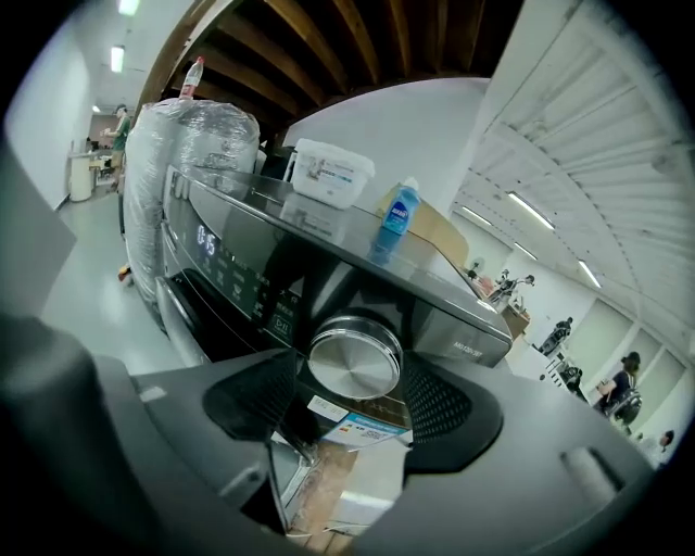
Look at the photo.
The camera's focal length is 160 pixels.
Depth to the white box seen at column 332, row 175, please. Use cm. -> Roughly 27.6 centimetres.
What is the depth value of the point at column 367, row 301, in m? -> Around 0.097 metres.
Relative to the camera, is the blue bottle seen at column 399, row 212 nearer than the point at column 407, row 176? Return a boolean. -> True
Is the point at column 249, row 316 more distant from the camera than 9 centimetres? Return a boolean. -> True
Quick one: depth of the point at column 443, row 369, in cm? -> The camera is 6.4 centimetres from the point at column 443, row 369.
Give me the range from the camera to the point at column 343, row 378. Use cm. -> It's roughly 9.6 centimetres from the lens.
